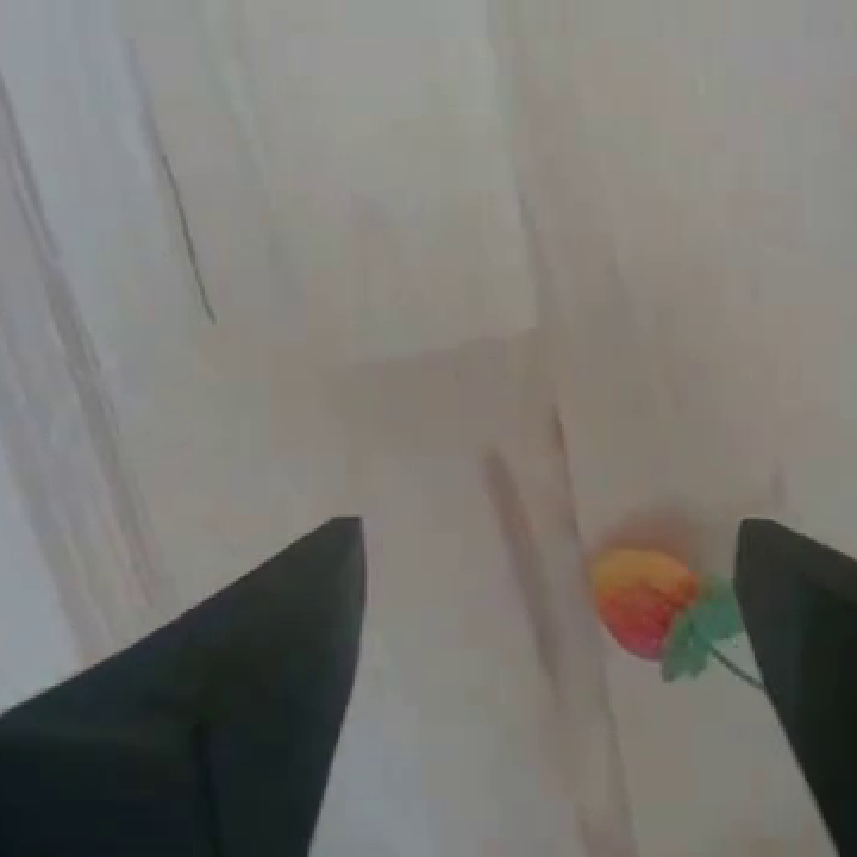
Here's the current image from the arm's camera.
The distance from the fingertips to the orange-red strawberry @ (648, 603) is 0.06 m.
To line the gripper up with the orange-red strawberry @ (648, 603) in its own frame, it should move 0.02 m to the right and 0.04 m down.
